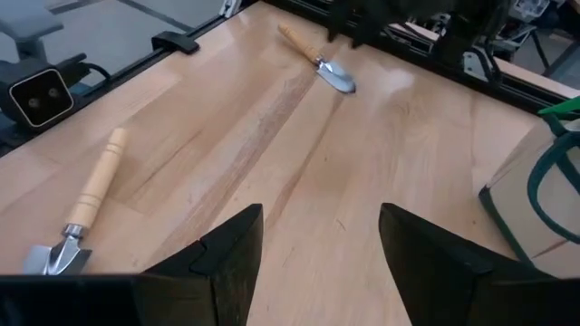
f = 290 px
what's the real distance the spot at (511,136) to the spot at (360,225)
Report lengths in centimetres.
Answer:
32.1
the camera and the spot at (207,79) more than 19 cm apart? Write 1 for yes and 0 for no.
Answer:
1
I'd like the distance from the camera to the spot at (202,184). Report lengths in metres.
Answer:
0.272
